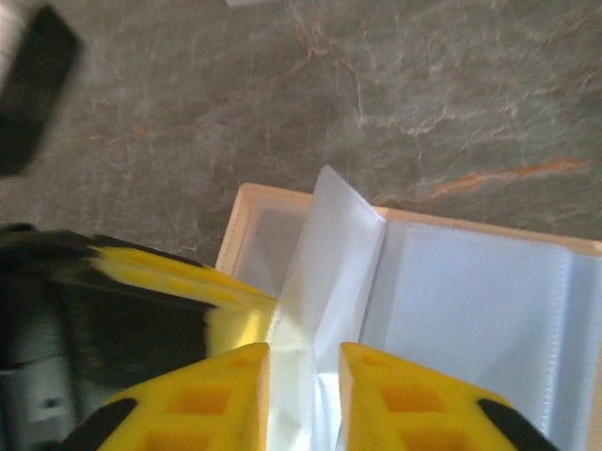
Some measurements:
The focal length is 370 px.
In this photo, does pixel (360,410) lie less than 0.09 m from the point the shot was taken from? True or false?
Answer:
True
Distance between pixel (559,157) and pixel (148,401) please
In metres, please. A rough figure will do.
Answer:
Around 0.15 m, point to point.
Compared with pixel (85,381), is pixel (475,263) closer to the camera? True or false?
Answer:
False
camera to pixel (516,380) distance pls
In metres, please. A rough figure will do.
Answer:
It's roughly 0.12 m from the lens.
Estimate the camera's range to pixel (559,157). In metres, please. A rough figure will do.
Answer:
0.14 m or so.
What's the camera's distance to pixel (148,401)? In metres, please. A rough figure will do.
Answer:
Around 0.06 m.
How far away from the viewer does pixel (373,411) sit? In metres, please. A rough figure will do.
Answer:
About 0.06 m from the camera.
